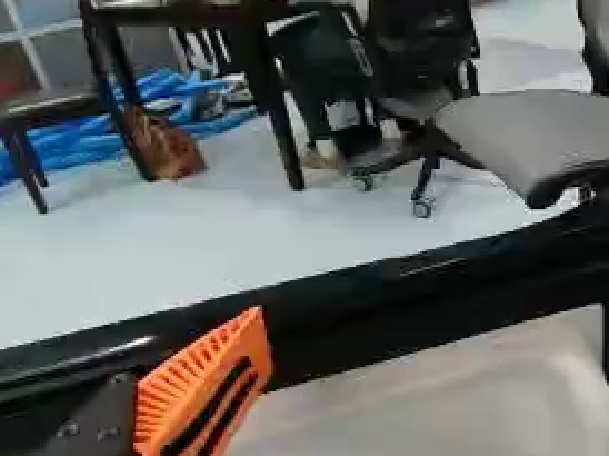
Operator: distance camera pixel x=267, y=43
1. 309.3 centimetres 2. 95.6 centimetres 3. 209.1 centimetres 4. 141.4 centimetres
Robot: 3.
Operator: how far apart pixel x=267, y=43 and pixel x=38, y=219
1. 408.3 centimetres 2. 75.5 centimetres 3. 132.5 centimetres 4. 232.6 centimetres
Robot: 3.
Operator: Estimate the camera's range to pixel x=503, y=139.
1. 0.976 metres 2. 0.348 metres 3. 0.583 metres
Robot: 1.
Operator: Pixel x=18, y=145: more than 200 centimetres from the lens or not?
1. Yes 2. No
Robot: 1.
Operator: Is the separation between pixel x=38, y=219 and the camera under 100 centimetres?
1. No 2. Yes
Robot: 1.
